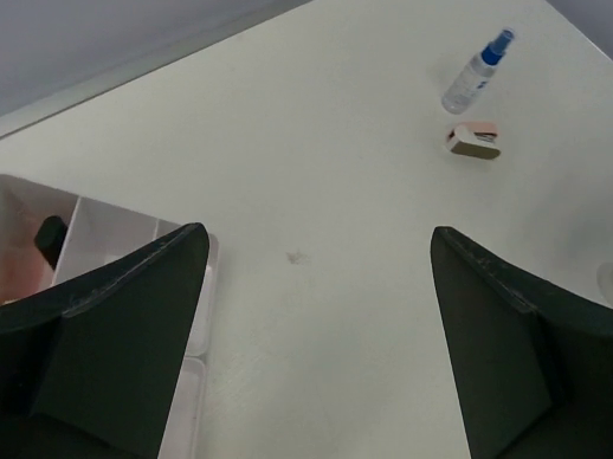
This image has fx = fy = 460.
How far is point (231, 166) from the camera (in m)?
0.48
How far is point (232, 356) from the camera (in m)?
0.40
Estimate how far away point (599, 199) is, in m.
0.59
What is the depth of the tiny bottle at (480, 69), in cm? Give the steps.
Real size ≈ 12.4 cm
Opposite edges: (449, 110), (511, 30)
Size in pixels = sqrt((511 - 449)^2 + (110 - 30)^2) = 101 px
Distance = focal length * real size / size in pixels = 460 * 12.4 / 101 = 56.5 cm
